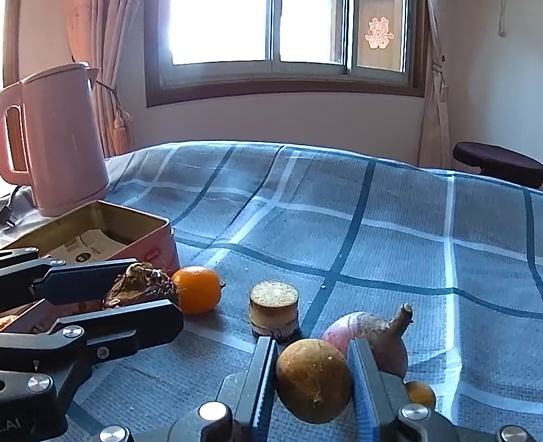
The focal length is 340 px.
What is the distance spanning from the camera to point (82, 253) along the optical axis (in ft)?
1.081

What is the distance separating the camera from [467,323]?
0.673 ft

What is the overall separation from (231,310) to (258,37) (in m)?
1.498

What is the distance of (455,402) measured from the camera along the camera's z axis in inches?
5.75

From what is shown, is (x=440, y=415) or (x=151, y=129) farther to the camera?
(x=151, y=129)

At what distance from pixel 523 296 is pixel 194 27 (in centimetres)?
144.3

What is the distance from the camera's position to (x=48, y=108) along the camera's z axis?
402 millimetres

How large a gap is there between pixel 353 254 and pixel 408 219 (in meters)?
0.092

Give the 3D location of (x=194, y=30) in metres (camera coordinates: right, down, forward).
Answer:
(-0.343, -0.807, 1.228)

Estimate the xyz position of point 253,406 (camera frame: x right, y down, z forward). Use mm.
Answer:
(-6, 47, 76)

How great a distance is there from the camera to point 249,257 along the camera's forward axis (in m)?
0.305

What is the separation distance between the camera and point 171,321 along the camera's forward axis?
0.126m

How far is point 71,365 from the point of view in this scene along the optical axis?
0.279 ft

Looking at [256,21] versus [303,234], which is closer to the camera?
[303,234]

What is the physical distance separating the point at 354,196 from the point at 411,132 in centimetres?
201.9

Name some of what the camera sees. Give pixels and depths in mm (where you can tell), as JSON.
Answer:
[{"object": "round tan fruit", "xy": [314, 386], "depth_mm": 92}, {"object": "pink kettle", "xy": [51, 141], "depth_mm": 421}, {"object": "small yellow fruit", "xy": [419, 395]}]

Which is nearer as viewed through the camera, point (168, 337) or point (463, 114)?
point (168, 337)

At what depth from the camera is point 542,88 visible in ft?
5.091
